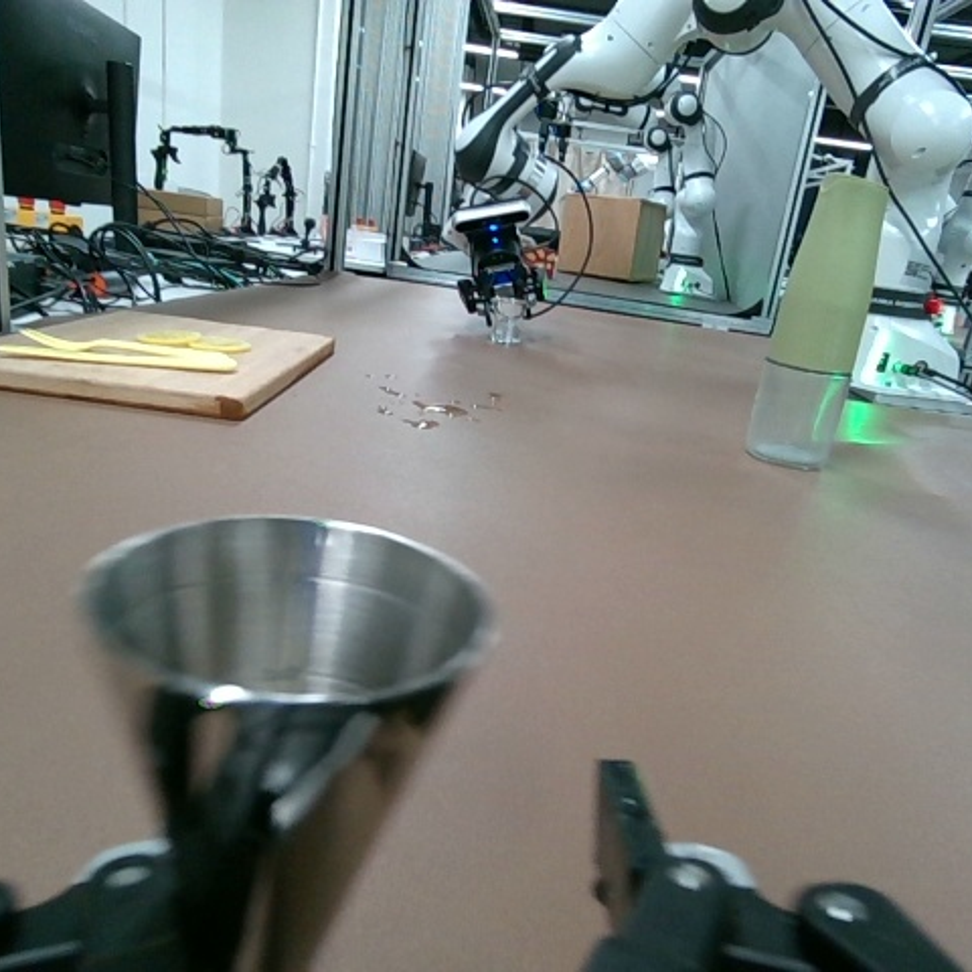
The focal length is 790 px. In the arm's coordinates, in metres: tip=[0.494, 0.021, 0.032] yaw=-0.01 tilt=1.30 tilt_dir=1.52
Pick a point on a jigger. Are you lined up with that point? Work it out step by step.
Jigger: pixel (286, 653)
Spot straight below the gripper: (417, 954)
Gap right in the picture: about -0.025 m
Gap up in the picture: about -0.033 m, after correcting for the viewing angle (in raw pixels, the point is above the landing spot)
Picture right, in the arm's axes = (cos(yaw), sin(yaw)) = (cos(-0.01), sin(-0.01)) = (1.000, -0.010)
Picture up, in the arm's axes = (-sin(yaw), cos(yaw)) = (0.010, 1.000)
Move = gap right * picture right + gap up * picture up = -0.025 * (1.000, -0.010) + (-0.033) * (0.010, 1.000) = (-0.025, -0.033) m
Target = tip + move = (0.494, 0.021) + (-0.025, -0.033) = (0.469, -0.012) m
Length of the move = sqrt((-0.025)^2 + (-0.033)^2) = 0.041 m
Lined up (within 0.02 m)? 0.041 >= 0.02, so no
